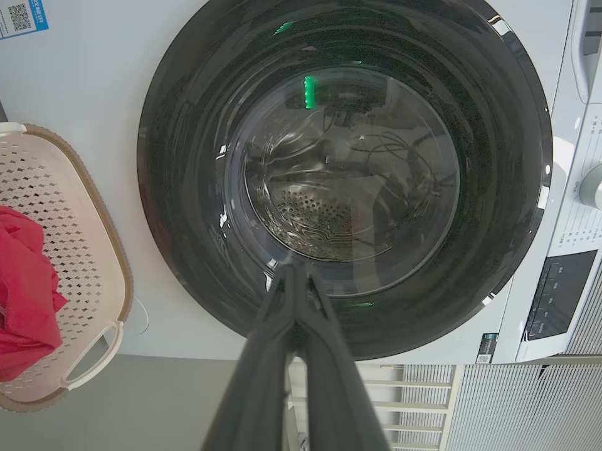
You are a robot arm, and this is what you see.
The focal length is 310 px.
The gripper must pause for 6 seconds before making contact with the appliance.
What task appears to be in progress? The gripper appears to be approaching the washing machine in order to do laundry.
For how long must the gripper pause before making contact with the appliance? The gripper must pause for 6 seconds.
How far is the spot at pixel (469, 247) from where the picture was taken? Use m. Approximately 0.343 m
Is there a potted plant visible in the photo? No, there is no potted plant visible in the photo.
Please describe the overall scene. The image, which appears rotated, shows the front of a white front-loading washing machine with a large round dark-rimmed glass door. A perforated cream basket holding red fabric is at the left, and a dark gripper extends toward the door from the bottom edge. Pale slatted structures are visible along the lower part of the view.
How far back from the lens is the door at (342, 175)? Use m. Approximately 0.365 m
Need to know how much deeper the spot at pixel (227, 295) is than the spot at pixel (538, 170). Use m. Approximately 0.125 m
